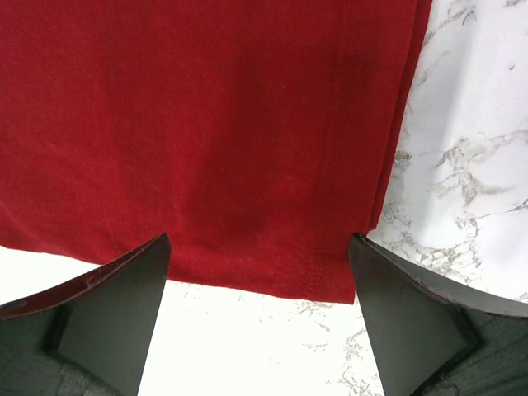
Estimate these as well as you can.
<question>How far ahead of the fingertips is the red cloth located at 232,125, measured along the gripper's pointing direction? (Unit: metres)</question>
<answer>about 0.034 metres</answer>
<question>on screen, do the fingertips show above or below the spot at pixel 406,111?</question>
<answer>below</answer>
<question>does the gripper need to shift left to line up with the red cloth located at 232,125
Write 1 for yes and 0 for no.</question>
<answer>1</answer>
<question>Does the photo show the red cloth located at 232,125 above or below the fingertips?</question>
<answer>above</answer>
